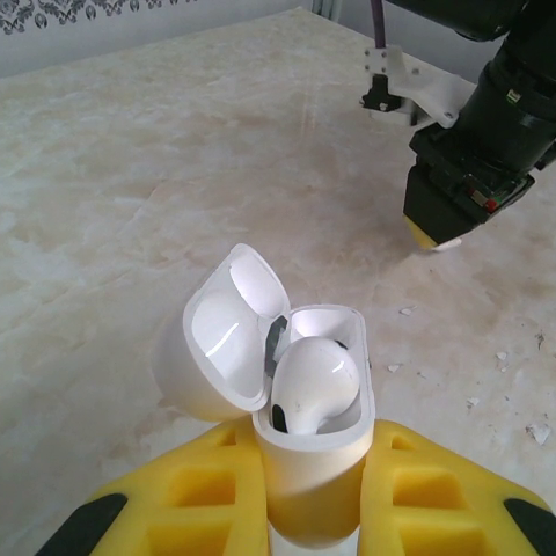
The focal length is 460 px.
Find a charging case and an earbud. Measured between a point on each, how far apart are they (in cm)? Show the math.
Charging case: at (219, 350), depth ~ 7.9 cm
Earbud: at (316, 375), depth ~ 7.6 cm
Offset across the image ~ 1.7 cm
Depth offset = 7.9 - 7.6 = 0.3 cm
Distance = sqrt(offset across the image**2 + depth offset**2) = sqrt(1.7**2 + 0.3**2) = 1.7 cm
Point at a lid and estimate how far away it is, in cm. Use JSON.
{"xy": [214, 377], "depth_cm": 7.0}
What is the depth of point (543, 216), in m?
0.45
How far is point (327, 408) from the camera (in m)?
0.08
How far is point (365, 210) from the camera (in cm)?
41.2
